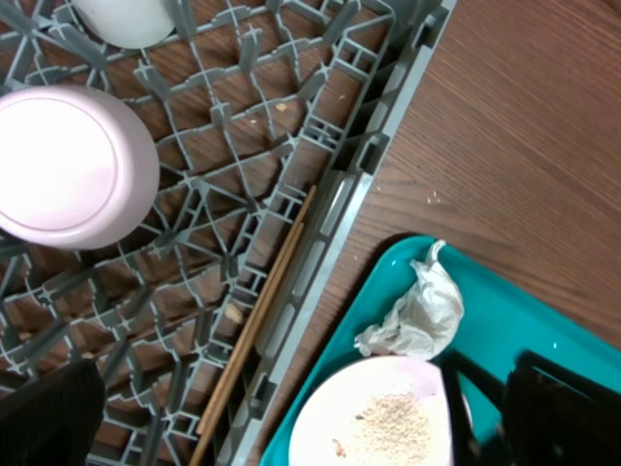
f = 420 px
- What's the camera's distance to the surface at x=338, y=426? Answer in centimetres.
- About 40.9 cm
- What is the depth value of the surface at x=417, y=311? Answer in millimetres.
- About 395 mm
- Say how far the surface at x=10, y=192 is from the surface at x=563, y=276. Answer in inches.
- About 19.7 in
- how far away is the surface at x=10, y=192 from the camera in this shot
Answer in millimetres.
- About 253 mm
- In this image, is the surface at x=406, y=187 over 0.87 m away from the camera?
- No
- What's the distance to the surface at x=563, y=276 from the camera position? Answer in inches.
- About 17.7 in
